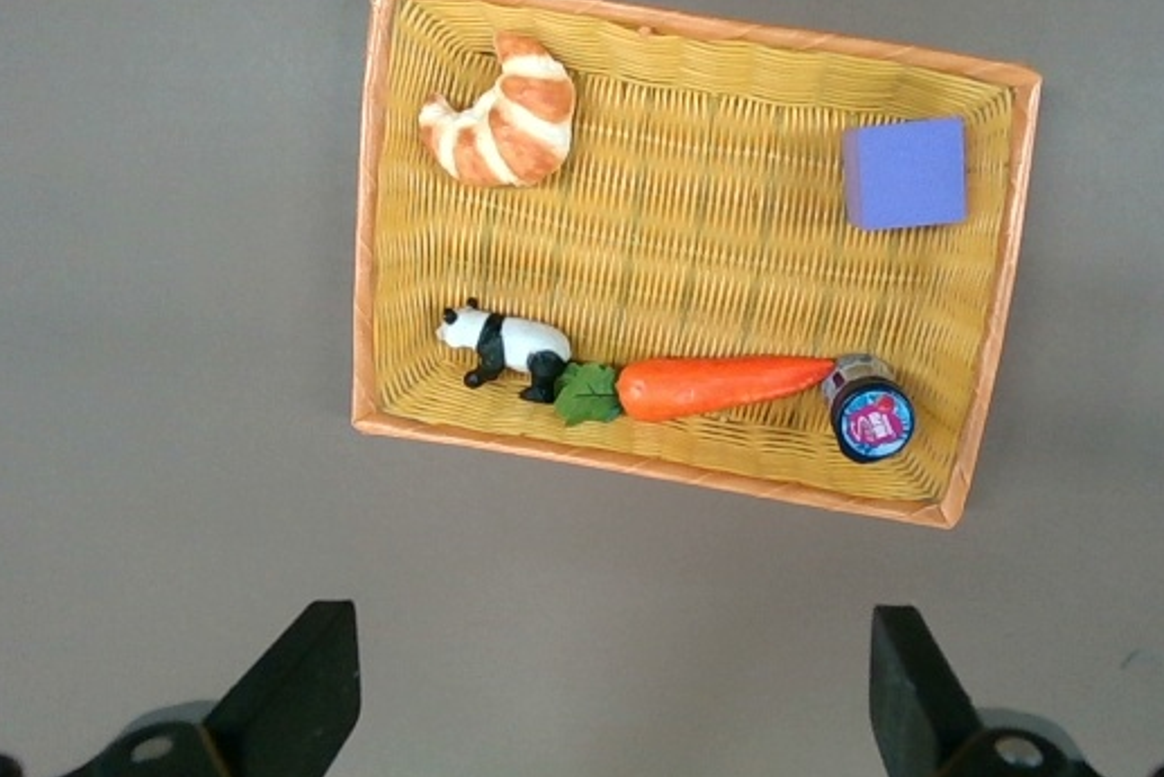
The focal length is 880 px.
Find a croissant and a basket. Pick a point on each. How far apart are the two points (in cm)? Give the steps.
Croissant: pixel (509, 138), depth ≈ 53.4 cm
Basket: pixel (690, 233), depth ≈ 58.6 cm
Offset in the image plane ≈ 12.3 cm
Depth offset = 58.6 - 53.4 = 5.2 cm
Total distance = sqrt(offset in the image plane^2 + depth offset^2) = sqrt(12.3^2 + 5.2^2) = 13.4 cm
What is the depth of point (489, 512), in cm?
63.2
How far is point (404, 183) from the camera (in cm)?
56.3
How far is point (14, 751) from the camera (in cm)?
68.4
